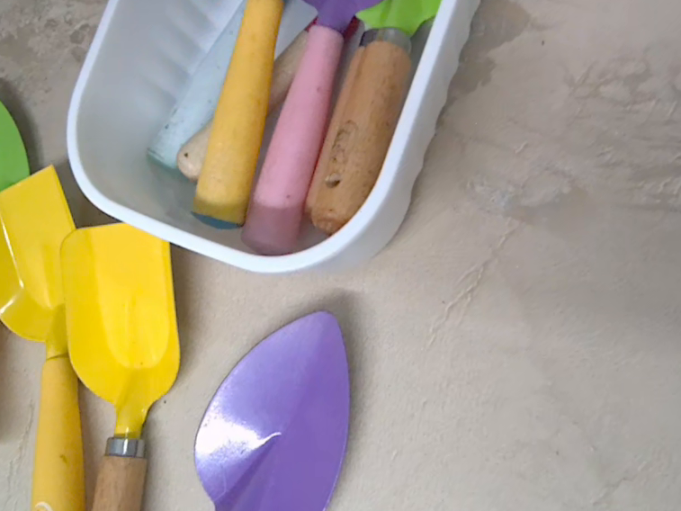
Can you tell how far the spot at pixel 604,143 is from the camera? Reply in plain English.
26.7 centimetres, roughly.
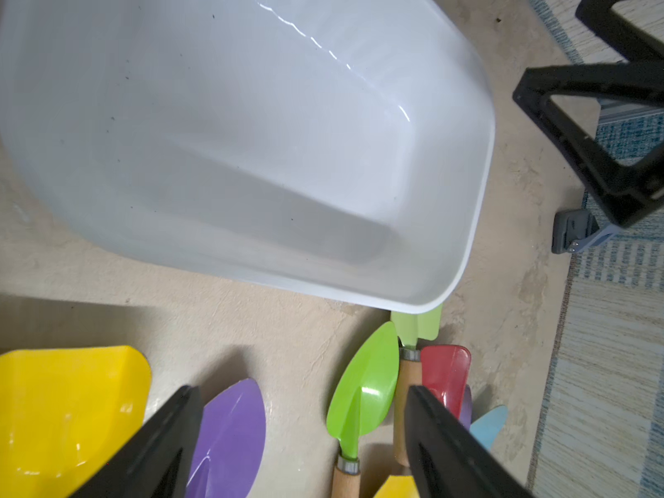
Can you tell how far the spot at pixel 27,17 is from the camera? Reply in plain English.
7.3 centimetres, roughly.
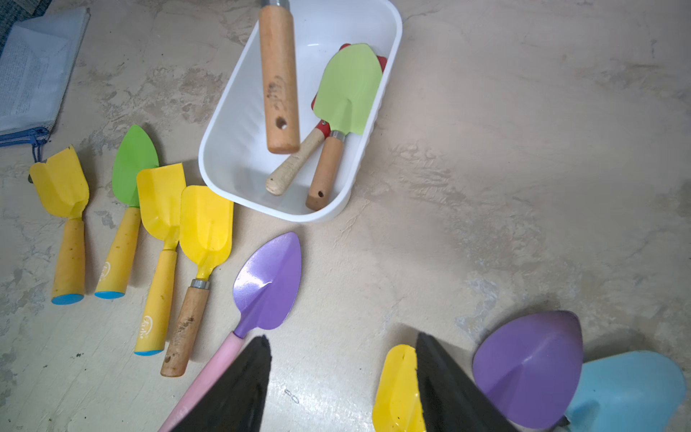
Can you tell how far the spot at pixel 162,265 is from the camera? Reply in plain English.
28.0 centimetres, roughly.
